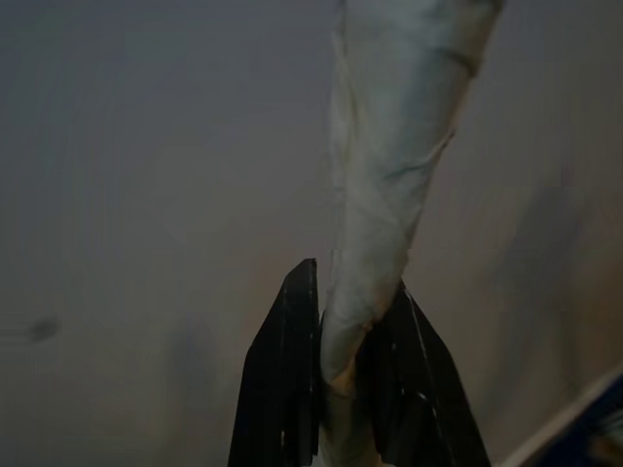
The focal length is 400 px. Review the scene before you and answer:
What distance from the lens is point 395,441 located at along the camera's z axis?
7.0cm

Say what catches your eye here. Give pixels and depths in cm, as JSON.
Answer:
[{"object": "broom handle", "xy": [375, 195], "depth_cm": 6.3}]

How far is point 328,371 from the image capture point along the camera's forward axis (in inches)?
2.83

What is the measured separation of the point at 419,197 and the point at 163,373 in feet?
0.90

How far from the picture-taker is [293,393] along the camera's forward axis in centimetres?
6.5

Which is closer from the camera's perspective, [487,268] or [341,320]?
[341,320]

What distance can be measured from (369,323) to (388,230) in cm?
1.8

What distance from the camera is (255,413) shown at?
64mm

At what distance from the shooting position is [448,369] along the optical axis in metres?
0.07

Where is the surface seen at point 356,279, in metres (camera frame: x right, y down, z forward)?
(0.007, 0.008, 0.067)

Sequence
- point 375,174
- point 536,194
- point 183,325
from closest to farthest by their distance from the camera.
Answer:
point 375,174 < point 183,325 < point 536,194

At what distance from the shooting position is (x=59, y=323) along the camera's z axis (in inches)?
9.45

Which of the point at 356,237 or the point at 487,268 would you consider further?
the point at 487,268

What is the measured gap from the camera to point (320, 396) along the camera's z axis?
0.07 metres

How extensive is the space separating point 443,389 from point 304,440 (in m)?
0.03

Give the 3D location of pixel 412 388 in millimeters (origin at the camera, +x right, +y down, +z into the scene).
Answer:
(16, 26, 66)

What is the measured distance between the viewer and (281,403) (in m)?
0.06

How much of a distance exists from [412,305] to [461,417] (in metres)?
0.02
